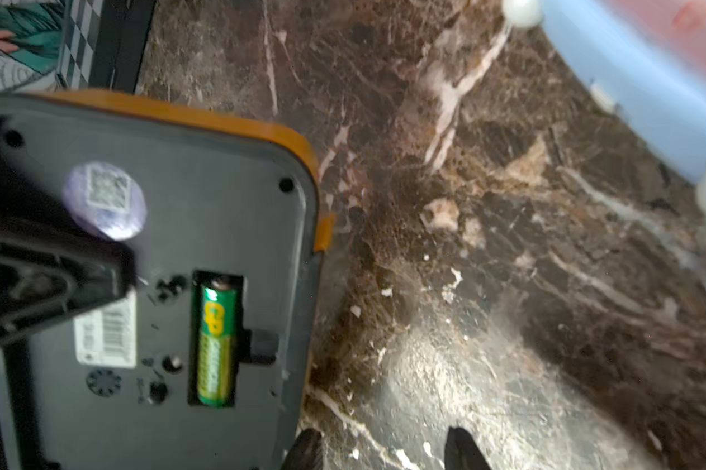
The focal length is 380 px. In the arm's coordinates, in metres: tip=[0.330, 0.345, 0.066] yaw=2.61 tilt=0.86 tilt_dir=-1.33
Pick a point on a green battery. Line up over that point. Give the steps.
Green battery: pixel (217, 334)
Spot straight below the gripper: (472, 395)
Error right in the picture ≈ -0.064 m
Error up in the picture ≈ 0.020 m
Picture right, in the arm's axes = (cos(yaw), sin(yaw)) = (cos(2.61), sin(2.61)) = (-0.862, 0.507)
Picture up, in the arm's axes = (-sin(yaw), cos(yaw)) = (-0.507, -0.862)
Move = error right · picture right + error up · picture up = -0.064 · (-0.862, 0.507) + 0.020 · (-0.507, -0.862) = (0.045, -0.050) m
Goal = tip + move = (0.330, 0.345) + (0.045, -0.050) = (0.375, 0.295) m
Distance to move = √(0.045² + (-0.050)²) = 0.067 m
Already lined up (within 0.02 m)? 0.067 ≥ 0.02, so no
